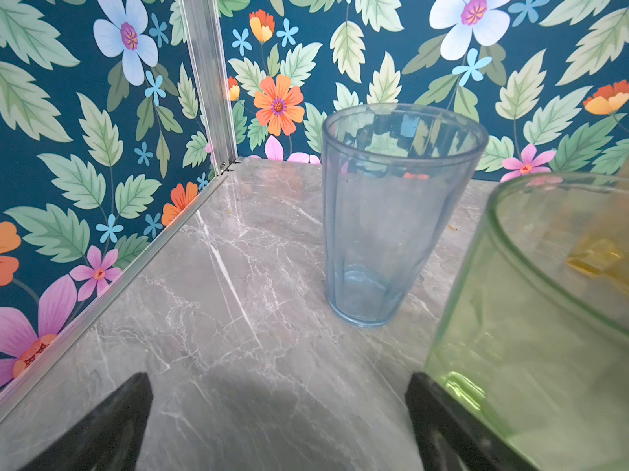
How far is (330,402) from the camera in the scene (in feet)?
0.58

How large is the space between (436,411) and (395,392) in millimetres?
116

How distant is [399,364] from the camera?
19.9 cm

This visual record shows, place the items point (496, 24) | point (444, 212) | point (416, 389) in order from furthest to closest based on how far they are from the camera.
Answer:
1. point (496, 24)
2. point (444, 212)
3. point (416, 389)

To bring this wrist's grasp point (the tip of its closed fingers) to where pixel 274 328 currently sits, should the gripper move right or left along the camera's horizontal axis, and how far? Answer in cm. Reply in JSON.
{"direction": "left", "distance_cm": 2.1}

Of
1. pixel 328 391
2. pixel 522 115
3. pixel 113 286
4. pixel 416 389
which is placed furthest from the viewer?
pixel 522 115

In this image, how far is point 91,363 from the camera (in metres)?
0.18

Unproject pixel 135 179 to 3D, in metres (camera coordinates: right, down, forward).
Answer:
(-0.235, -0.069, 0.320)

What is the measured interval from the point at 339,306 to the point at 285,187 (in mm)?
208

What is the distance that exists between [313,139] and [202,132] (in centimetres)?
19.4

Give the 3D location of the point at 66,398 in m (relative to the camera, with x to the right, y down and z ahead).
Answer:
(-0.173, 0.107, 0.163)

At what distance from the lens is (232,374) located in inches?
7.25

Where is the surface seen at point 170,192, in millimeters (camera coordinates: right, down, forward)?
(-226, -62, 387)

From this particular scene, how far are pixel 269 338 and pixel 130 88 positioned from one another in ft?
1.05

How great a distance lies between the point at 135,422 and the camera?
7.8 centimetres

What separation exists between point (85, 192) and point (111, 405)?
0.28 m

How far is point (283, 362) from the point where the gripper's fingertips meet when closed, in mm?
108

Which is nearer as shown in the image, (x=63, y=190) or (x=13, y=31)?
(x=13, y=31)

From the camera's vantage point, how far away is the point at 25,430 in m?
0.15

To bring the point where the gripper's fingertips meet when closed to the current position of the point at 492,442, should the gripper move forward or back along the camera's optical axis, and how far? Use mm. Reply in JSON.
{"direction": "back", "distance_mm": 25}

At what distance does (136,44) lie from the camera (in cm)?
29.6

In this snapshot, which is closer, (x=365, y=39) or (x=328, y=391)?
(x=328, y=391)

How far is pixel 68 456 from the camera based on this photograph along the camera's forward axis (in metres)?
0.05

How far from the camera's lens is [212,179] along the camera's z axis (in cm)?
49.0

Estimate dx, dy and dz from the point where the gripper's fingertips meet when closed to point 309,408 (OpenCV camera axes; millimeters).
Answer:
(9, 54, 80)

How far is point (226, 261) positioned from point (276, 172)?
7.59 inches

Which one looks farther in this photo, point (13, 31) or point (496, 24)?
point (496, 24)
